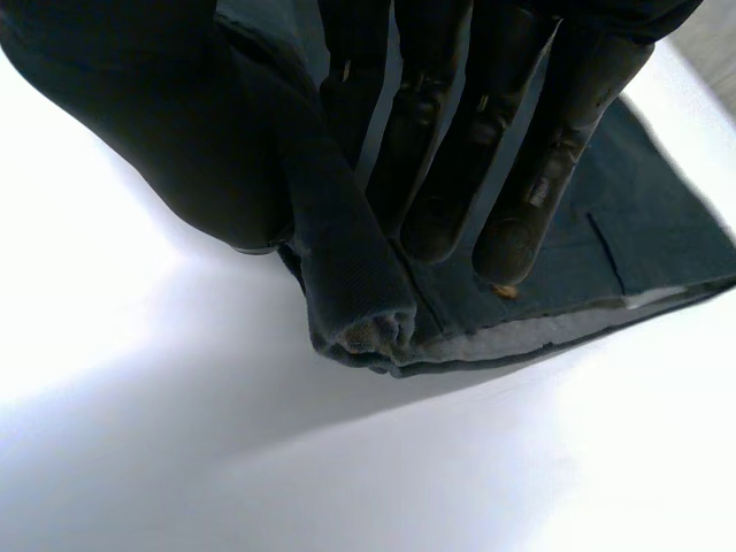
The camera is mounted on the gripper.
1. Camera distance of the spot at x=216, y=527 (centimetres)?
14.7 cm
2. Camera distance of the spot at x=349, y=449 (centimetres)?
17.7 cm
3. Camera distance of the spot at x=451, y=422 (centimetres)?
20.2 cm
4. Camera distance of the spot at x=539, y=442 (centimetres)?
21.7 cm
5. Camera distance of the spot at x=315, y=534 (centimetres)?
15.9 cm
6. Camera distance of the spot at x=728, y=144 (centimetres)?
53.1 cm
